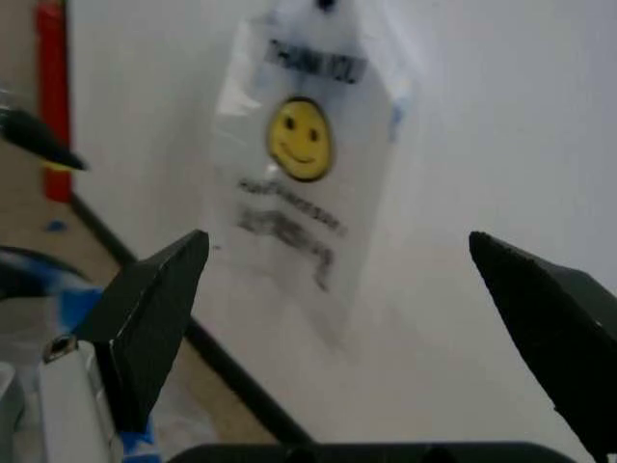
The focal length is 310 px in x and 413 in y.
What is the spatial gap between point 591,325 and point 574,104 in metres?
0.302

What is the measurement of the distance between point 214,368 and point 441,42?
57.3 cm

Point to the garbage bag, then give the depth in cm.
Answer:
[308,184], 43.4 cm

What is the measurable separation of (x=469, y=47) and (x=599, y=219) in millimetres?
174

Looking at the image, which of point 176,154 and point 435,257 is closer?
point 435,257

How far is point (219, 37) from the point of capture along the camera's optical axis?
524 mm

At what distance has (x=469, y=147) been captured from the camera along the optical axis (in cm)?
34.0

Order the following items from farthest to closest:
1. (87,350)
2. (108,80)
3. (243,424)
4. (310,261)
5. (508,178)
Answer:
1. (108,80)
2. (243,424)
3. (310,261)
4. (508,178)
5. (87,350)

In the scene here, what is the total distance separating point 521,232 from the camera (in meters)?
0.324

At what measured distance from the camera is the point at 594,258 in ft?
0.965

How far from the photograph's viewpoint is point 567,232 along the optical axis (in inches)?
11.93

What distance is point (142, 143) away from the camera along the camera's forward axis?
69.4 centimetres

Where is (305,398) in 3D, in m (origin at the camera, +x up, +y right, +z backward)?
(-0.207, 0.000, -0.520)

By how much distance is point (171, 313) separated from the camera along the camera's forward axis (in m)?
0.092

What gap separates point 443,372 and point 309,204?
0.779ft

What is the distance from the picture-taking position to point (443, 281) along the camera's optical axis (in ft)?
1.225

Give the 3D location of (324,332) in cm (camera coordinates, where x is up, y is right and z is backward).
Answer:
(-10.2, 2.6, -42.9)

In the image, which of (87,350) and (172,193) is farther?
(172,193)
